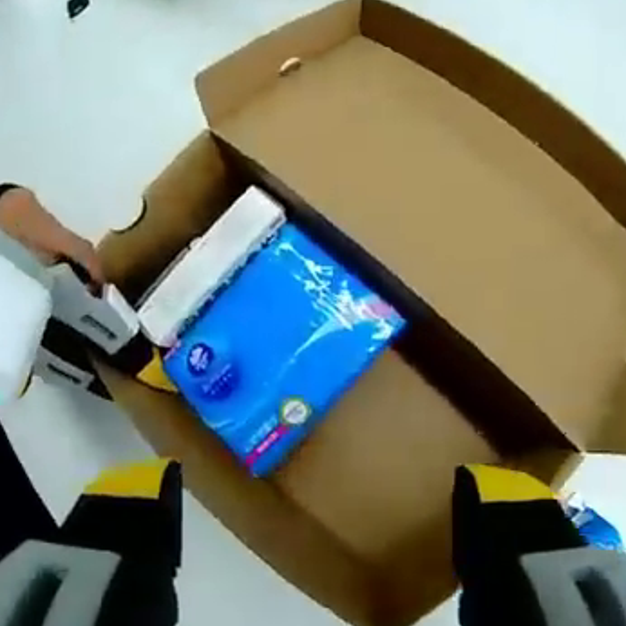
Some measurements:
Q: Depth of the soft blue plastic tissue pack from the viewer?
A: 22 centimetres
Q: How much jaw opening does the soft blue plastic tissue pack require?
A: 12 centimetres
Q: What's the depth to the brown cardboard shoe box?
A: 18 centimetres
